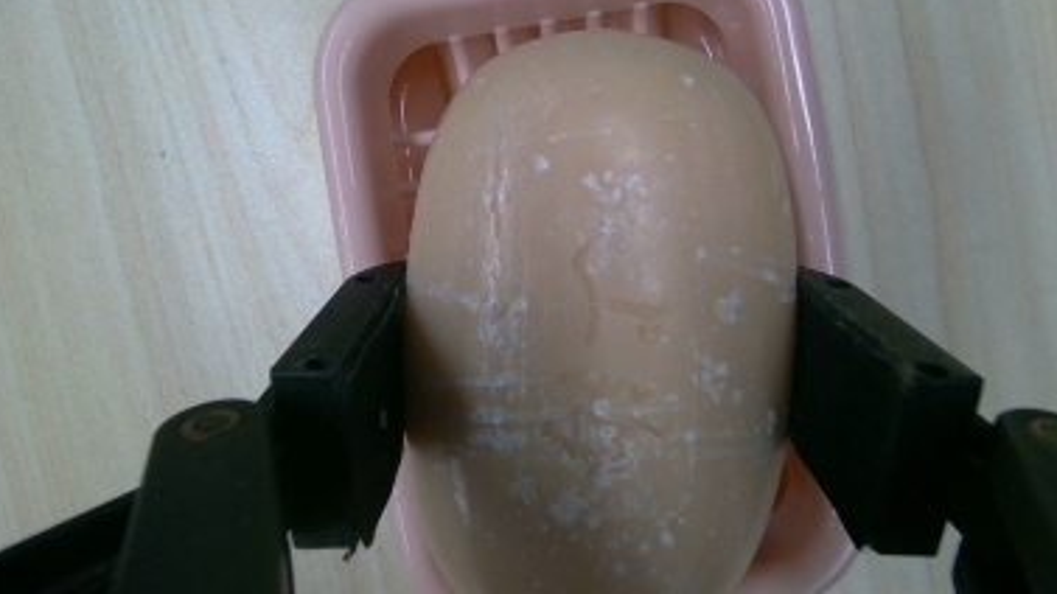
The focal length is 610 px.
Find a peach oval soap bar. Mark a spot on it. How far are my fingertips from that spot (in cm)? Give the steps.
Where the fingertips would meet: pixel (579, 292), depth ≈ 11.2 cm
Peach oval soap bar: pixel (604, 245), depth ≈ 7.2 cm
Forward = object depth - fingertip depth = 7.2 - 11.2 = -4.0 cm
Right of the fingertips ≈ 0.0 cm
Down from the fingertips ≈ -0.8 cm
Total distance = √(forward² + right² + down²) = √((-4.0)² + 0.0² + (-0.8)²) = 4.1 cm
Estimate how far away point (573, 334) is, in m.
0.072
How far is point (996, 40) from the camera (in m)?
0.133
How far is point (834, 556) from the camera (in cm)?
10.6
